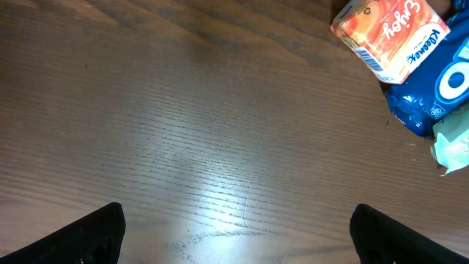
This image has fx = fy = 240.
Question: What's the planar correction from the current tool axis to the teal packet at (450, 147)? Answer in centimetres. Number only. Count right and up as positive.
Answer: +18, -3

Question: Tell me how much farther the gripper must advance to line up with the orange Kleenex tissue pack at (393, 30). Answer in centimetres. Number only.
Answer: 12

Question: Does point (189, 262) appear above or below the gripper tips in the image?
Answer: below

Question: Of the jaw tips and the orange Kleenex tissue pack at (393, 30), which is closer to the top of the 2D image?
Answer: the orange Kleenex tissue pack at (393, 30)

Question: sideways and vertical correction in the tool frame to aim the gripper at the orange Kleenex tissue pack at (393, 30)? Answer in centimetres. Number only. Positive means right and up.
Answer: +12, +6

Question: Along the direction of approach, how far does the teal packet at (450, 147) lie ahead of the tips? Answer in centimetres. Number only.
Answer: 10

